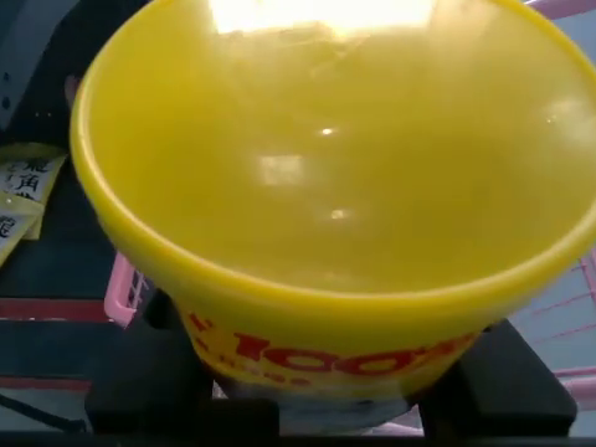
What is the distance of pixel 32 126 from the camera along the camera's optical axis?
0.685 meters

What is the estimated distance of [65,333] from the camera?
95.0cm

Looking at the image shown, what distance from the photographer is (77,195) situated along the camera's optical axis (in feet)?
2.249

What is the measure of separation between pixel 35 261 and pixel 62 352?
16.35 inches

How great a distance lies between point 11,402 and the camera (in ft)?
3.063

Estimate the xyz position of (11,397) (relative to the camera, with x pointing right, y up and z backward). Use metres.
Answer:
(-0.690, -0.421, -0.938)

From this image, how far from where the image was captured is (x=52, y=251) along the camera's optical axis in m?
0.635

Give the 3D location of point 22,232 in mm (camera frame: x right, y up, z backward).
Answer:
(-437, -15, -620)

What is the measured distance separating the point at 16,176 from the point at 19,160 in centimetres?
3.5

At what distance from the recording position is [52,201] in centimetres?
67.7

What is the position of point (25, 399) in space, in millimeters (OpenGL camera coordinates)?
(-658, -425, -941)

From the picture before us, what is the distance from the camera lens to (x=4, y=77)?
254 millimetres

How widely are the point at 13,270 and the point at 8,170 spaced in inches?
7.32

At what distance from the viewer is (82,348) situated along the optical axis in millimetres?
938

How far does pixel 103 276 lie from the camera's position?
24.50 inches
